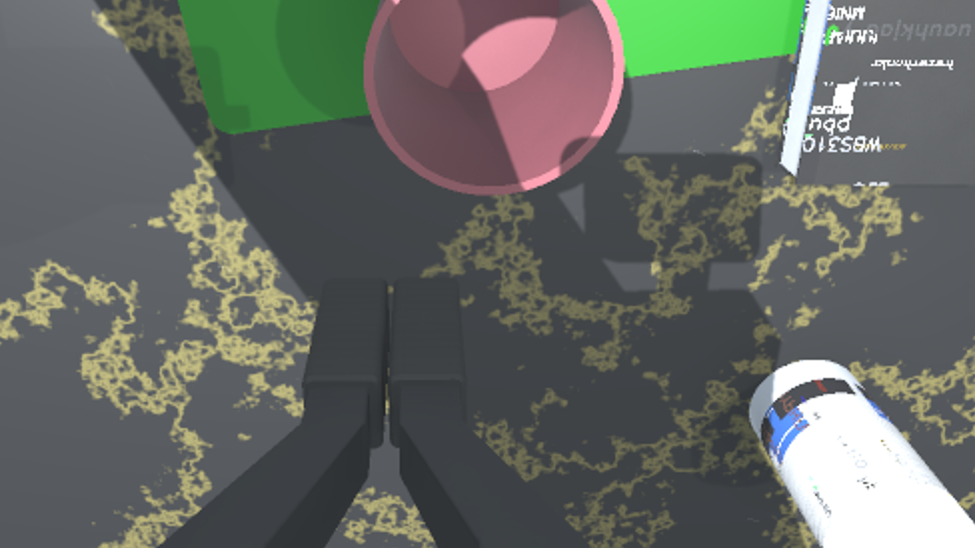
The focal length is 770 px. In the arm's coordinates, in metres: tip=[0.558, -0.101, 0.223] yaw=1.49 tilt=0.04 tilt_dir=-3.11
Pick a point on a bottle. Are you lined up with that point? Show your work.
Bottle: pixel (876, 505)
Where the gripper would land: (413, 25)
Error right in the image ≈ 0.184 m
Error up in the image ≈ -0.177 m
Image right, in the arm's axes = (cos(yaw), sin(yaw)) = (cos(1.49), sin(1.49)) = (0.081, 0.997)
Image up, in the arm's axes = (-sin(yaw), cos(yaw)) = (-0.997, 0.081)
Move = error right × image right + error up × image up = 0.184 × (0.081, 0.997) + (-0.177) × (-0.997, 0.081) = (0.191, 0.169) m
Goal = tip + move = (0.558, -0.101) + (0.191, 0.169) = (0.749, 0.068) m
Distance to move = √(0.191² + 0.169²) = 0.255 m
Lined up (within 0.02 m)? 0.255 ≥ 0.02, so no
